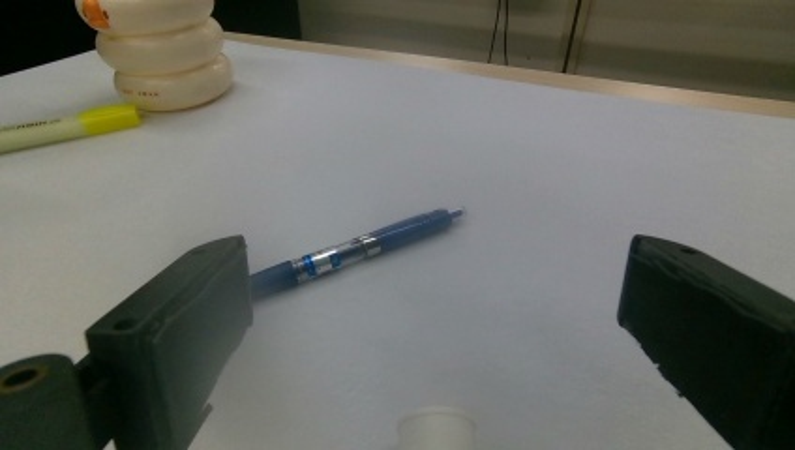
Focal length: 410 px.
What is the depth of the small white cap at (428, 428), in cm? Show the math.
Physical size: about 2.6 cm
Edge pixels: (398, 428), (475, 428)
Size in pixels = 475 - 398 = 77 px
Distance from the camera = focal length * physical size / size in pixels = 410 * 2.6 / 77 = 13.8 cm
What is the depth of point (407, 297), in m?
0.187
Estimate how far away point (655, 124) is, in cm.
30.7
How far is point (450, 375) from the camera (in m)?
0.156
